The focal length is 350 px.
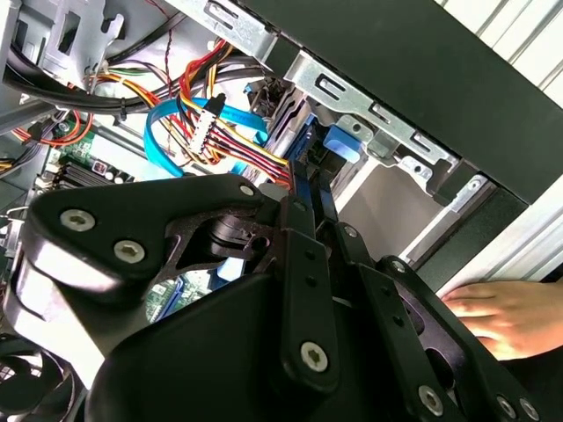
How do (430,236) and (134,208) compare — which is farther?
(430,236)

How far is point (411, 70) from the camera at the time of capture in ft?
0.419

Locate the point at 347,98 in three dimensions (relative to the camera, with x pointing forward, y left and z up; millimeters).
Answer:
(136, -26, 44)

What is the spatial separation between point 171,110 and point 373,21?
0.099 m

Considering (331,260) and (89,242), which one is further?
(331,260)

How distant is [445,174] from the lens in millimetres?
155

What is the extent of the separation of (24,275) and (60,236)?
0.015 metres

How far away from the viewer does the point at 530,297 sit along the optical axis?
378 mm

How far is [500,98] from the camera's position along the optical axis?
0.133 metres

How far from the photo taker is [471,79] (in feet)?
0.425

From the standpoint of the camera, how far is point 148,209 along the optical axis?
0.082 meters

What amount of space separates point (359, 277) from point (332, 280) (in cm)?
1.4

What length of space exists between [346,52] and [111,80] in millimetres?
186

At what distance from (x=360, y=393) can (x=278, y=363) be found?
0.82 inches

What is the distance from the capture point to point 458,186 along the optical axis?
155 mm

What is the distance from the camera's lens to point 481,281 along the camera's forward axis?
1.320 ft

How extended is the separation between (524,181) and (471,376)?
0.101 metres

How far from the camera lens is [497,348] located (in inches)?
14.46

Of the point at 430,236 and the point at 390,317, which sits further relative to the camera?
the point at 430,236

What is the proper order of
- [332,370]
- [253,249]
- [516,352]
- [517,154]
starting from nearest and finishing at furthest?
[332,370] < [253,249] < [517,154] < [516,352]

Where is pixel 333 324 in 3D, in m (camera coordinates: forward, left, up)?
(0.074, -0.011, -0.025)

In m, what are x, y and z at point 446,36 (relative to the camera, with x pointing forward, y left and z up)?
(0.122, -0.059, 0.062)

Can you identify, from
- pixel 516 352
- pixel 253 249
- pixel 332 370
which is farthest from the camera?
pixel 516 352
